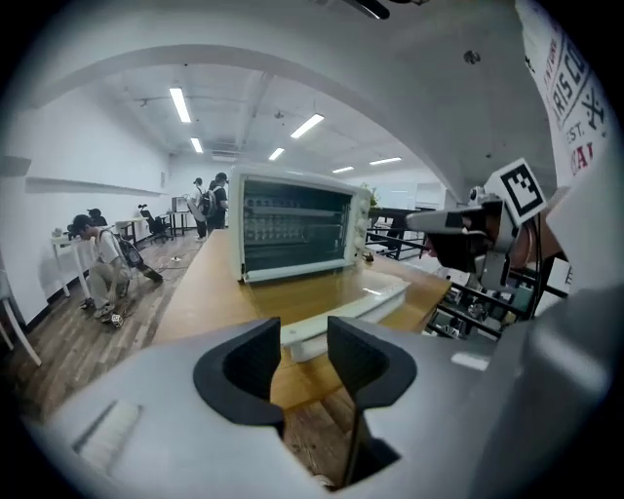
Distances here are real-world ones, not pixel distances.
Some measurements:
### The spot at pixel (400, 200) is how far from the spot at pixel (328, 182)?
616 cm.

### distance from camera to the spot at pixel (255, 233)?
35 cm.

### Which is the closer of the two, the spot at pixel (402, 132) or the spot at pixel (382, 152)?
The spot at pixel (402, 132).

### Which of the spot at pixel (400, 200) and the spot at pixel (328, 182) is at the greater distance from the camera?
The spot at pixel (400, 200).

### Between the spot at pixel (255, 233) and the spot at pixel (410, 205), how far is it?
630 cm.

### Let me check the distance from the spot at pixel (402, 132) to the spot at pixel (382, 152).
379 cm.

